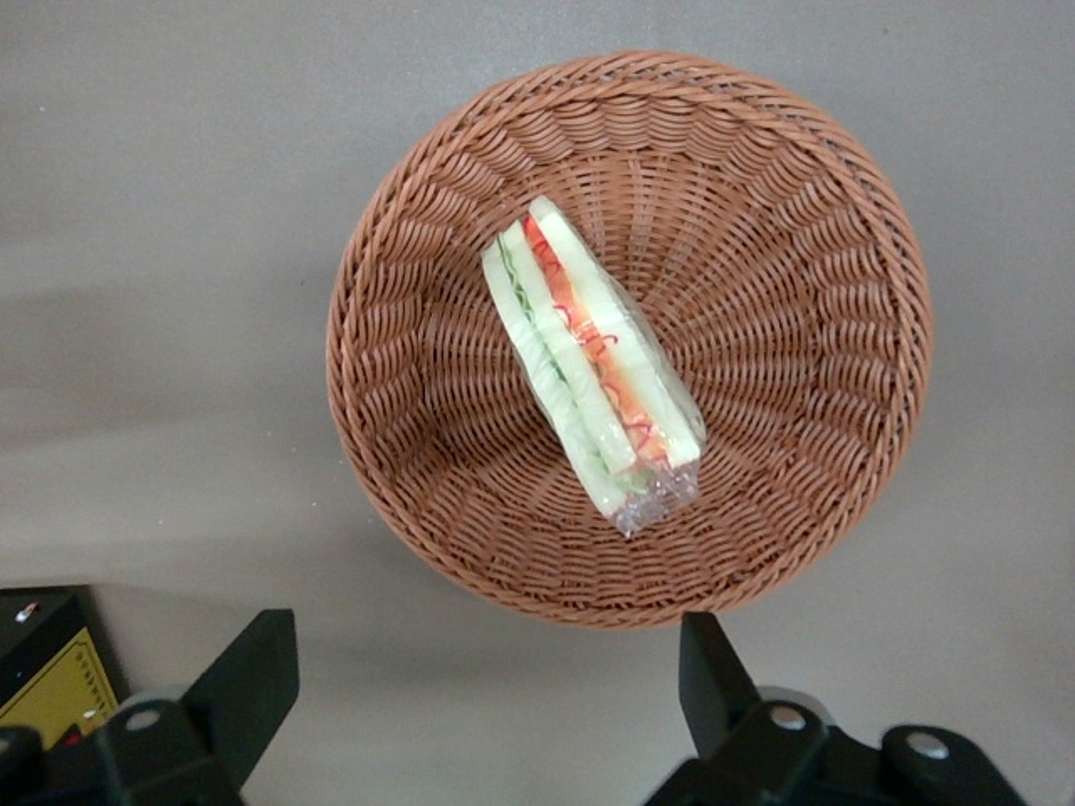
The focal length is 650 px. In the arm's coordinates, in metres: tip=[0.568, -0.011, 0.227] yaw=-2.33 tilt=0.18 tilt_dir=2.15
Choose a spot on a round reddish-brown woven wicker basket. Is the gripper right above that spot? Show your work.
Round reddish-brown woven wicker basket: pixel (773, 336)
Spot straight below the gripper: (534, 372)
Gap right in the image ≈ 0.129 m
Gap up in the image ≈ 0.024 m
Image right, in the arm's axes = (cos(yaw), sin(yaw)) = (cos(-2.33), sin(-2.33)) = (-0.688, -0.725)
Image up, in the arm's axes = (-sin(yaw), cos(yaw)) = (0.725, -0.688)
Move = gap right × image right + gap up × image up = 0.129 × (-0.688, -0.725) + 0.024 × (0.725, -0.688) = (-0.071, -0.110) m
New position = tip + move = (0.568, -0.011) + (-0.071, -0.110) = (0.497, -0.121) m
Length of the move = √((-0.071)² + (-0.110)²) = 0.131 m
Lined up (within 0.02 m)? 0.131 ≥ 0.02, so no
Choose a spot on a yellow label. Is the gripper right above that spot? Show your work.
Yellow label: pixel (51, 670)
Spot straight below the gripper: (534, 372)
Gap right in the image ≈ -0.300 m
Gap up in the image ≈ -0.179 m
Image right, in the arm's axes = (cos(yaw), sin(yaw)) = (cos(-2.33), sin(-2.33)) = (-0.688, -0.725)
Image up, in the arm's axes = (-sin(yaw), cos(yaw)) = (0.725, -0.688)
Move = gap right × image right + gap up × image up = -0.300 × (-0.688, -0.725) + (-0.179) × (0.725, -0.688) = (0.077, 0.341) m
New position = tip + move = (0.568, -0.011) + (0.077, 0.341) = (0.645, 0.330) m
Length of the move = √(0.077² + 0.341²) = 0.350 m
Lined up (within 0.02 m)? 0.350 ≥ 0.02, so no
